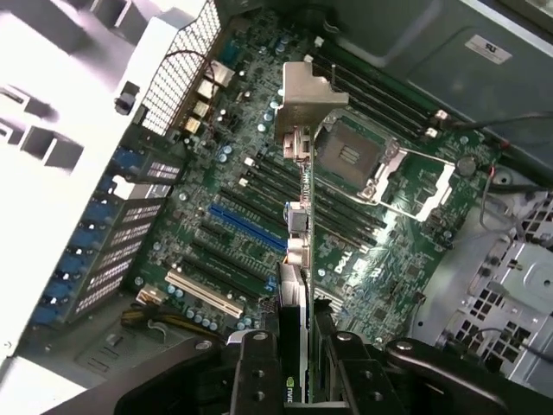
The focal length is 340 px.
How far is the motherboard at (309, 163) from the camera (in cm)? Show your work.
Real size ~ 31.8 cm
Edges: (219, 332), (364, 63)
Size in pixels = sqrt((364 - 219)**2 + (332 - 63)**2) = 306 px
Depth = focal length * real size / size in pixels = 340 * 31.8 / 306 = 35.3 cm
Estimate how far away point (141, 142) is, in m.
0.254
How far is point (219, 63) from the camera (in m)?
0.316
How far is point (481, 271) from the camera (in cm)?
38.0
